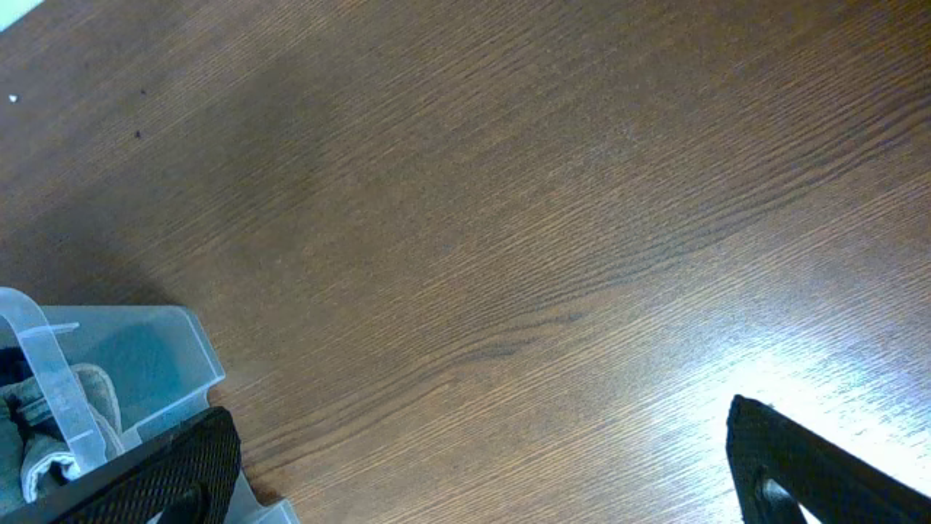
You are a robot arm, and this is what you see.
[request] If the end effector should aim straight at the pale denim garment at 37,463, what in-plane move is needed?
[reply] Adjust 218 mm left and 123 mm down.
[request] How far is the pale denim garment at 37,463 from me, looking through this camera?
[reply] 240 mm.
